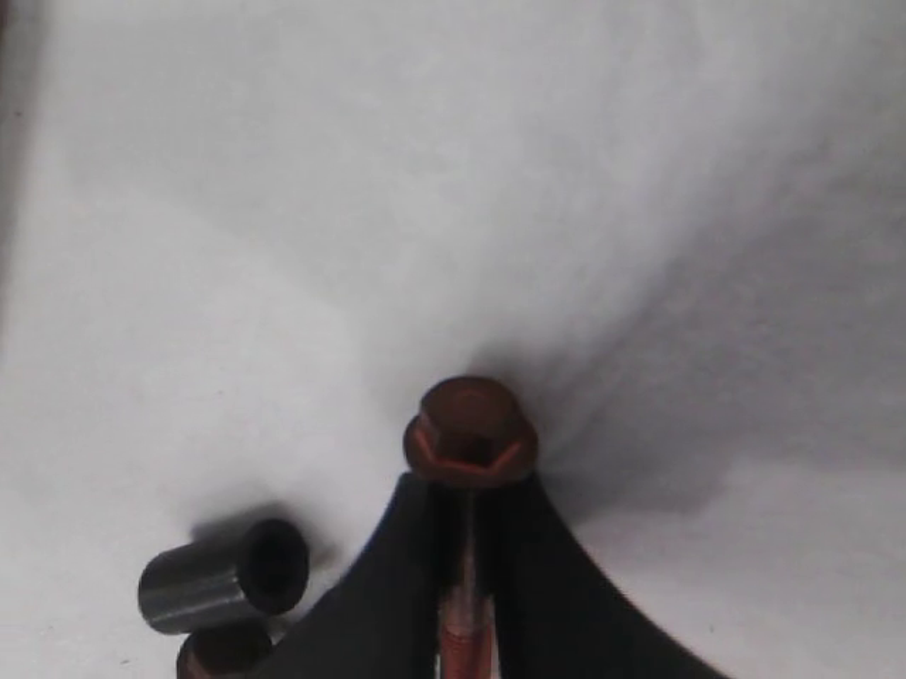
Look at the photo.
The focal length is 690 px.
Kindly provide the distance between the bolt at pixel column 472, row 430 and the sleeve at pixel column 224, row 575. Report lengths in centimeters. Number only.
6.1
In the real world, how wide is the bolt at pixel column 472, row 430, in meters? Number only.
0.019
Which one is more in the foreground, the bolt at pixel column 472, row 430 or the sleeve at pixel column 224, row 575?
bolt
